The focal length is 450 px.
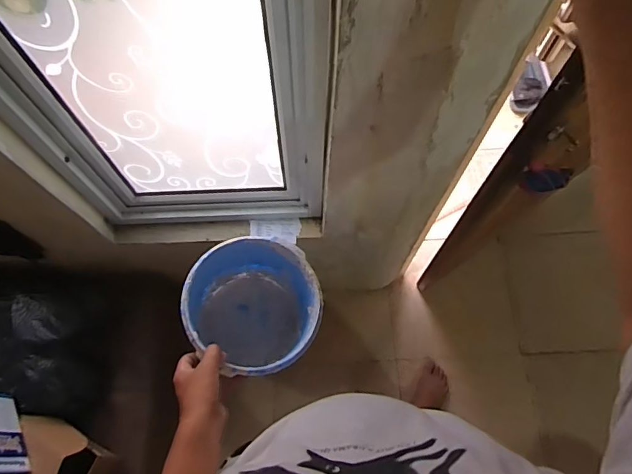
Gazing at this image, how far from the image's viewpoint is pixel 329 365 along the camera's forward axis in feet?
4.855

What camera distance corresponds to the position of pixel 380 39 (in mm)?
521

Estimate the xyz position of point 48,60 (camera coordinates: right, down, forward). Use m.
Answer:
(-0.391, -0.259, 0.647)

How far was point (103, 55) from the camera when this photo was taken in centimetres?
64.5

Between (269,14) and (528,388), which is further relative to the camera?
(528,388)

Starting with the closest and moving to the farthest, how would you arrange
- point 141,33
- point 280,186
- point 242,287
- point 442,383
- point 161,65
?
1. point 141,33
2. point 161,65
3. point 242,287
4. point 280,186
5. point 442,383

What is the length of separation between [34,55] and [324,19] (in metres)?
0.425

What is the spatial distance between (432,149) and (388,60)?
0.224 metres

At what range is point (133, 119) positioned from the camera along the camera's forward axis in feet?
2.563

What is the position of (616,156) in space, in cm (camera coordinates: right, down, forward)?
(22.1, -5.9, 34.8)

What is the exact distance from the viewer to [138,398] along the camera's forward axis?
1184 millimetres

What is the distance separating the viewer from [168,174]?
967mm

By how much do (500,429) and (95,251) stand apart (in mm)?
1407

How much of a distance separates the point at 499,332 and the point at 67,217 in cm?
141.4

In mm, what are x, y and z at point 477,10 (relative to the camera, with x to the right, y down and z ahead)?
(170, -240, 491)

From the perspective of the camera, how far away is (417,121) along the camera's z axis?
0.665m

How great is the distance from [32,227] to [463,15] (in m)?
0.990

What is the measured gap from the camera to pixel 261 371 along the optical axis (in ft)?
2.270

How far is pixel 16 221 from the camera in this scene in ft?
3.225

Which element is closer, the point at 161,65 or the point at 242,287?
the point at 161,65

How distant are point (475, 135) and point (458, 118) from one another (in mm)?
107

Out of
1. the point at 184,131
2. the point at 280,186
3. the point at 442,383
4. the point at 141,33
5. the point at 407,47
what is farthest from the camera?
the point at 442,383

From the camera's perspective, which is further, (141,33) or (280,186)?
(280,186)
